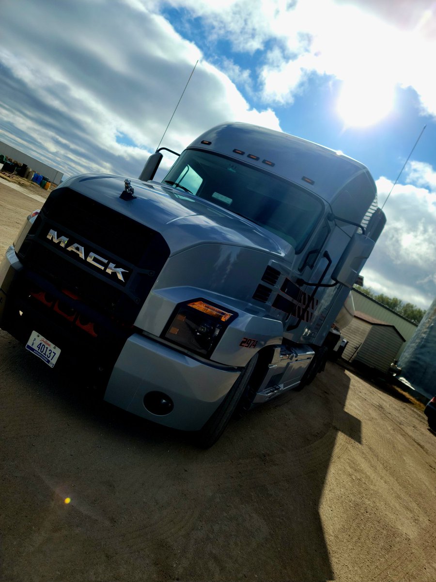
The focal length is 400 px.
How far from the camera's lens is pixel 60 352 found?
322cm

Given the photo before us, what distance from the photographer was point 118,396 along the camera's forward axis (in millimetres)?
3109

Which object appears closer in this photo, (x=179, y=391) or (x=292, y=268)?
(x=179, y=391)

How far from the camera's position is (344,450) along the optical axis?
5.73 meters

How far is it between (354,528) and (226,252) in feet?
9.25

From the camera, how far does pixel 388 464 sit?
611cm

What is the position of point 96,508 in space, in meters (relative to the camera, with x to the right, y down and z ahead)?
(-0.75, 1.34, 2.49)

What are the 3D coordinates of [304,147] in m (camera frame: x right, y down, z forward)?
(1.06, -1.75, 4.94)

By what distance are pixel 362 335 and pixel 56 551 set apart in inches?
941

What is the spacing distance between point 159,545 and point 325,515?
6.35 ft

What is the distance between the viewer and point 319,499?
397cm

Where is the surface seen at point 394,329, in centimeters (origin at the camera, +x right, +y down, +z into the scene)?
(1073, 231, 2450)

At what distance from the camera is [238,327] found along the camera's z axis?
3113 millimetres

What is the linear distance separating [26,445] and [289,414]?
168 inches

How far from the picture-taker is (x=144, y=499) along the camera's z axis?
2766 millimetres

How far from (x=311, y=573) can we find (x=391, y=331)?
77.8 ft

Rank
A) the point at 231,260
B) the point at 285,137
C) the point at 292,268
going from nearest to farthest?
the point at 231,260 < the point at 292,268 < the point at 285,137

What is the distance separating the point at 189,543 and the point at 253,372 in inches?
67.8

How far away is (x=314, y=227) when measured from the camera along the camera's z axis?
4.35 meters

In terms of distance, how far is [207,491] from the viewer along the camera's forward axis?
3.19 m

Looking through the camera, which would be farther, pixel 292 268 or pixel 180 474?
pixel 292 268

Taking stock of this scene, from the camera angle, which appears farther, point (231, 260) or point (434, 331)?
point (434, 331)

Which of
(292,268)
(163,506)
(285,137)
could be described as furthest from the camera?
(285,137)
